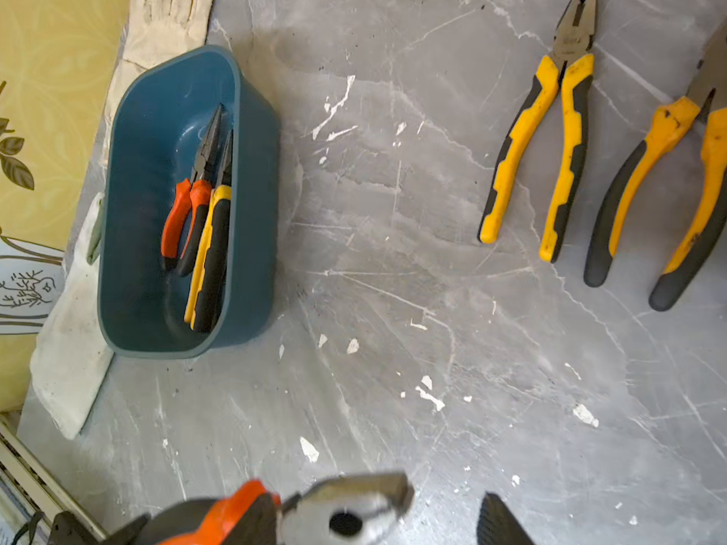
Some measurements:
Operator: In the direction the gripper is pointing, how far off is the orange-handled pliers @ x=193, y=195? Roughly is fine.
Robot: 31 centimetres
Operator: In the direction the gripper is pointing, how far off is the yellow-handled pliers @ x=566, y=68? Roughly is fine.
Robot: 22 centimetres
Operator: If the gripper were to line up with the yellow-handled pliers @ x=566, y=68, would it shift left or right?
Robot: Right
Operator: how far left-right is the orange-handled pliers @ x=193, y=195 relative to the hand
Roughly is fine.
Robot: Left by 17 centimetres
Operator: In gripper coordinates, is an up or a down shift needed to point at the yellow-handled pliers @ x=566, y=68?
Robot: Up
